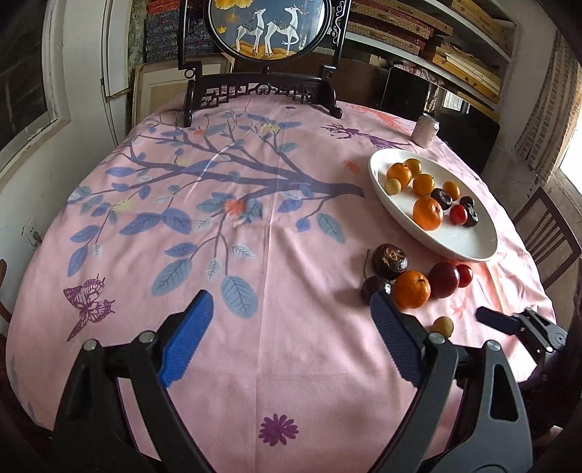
Query: the camera and pixel <110, 147> less than 0.51 metres apart?
Result: No.
Query: Depth of pixel <367, 362> from the viewer? Measure in meters. A rough figure will do.
Result: About 0.15 metres.
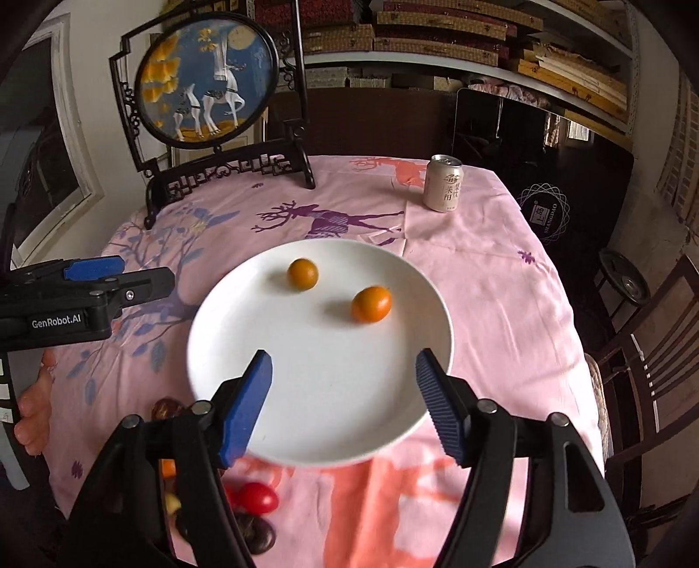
Query: the camera and pixel <210, 251> less than 0.6 metres apart?
Result: Yes.
Query: Depth of pixel <468, 146> from the viewer? Measure in meters. A rough figure will do.
Result: About 0.90 metres.
